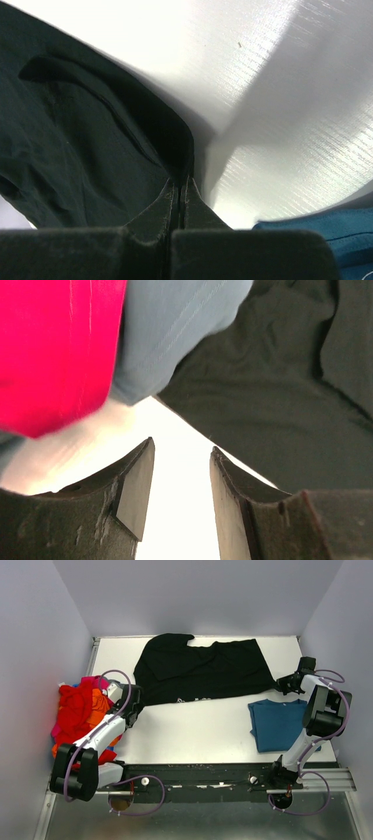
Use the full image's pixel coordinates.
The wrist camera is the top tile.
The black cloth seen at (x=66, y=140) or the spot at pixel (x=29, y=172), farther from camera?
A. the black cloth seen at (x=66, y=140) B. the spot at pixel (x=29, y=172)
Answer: B.
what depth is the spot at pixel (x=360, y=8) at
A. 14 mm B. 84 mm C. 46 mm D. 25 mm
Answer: B.
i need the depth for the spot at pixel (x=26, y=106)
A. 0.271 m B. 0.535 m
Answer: A.
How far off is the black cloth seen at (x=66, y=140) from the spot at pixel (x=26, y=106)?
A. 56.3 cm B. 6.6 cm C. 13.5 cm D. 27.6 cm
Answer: B.
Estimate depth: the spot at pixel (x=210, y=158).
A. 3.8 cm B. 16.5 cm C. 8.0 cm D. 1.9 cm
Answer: B.
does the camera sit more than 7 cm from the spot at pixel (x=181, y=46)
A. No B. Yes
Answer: B.
